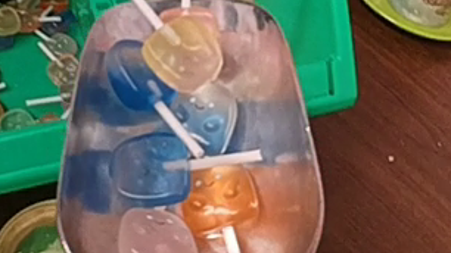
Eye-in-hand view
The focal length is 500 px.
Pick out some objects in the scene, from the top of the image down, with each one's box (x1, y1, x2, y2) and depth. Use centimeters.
lollipop candy: [106, 40, 205, 156], 12.3 cm
lollipop candy: [169, 82, 237, 156], 12.2 cm
lollipop candy: [111, 132, 190, 207], 11.1 cm
lollipop candy: [183, 166, 259, 238], 10.9 cm

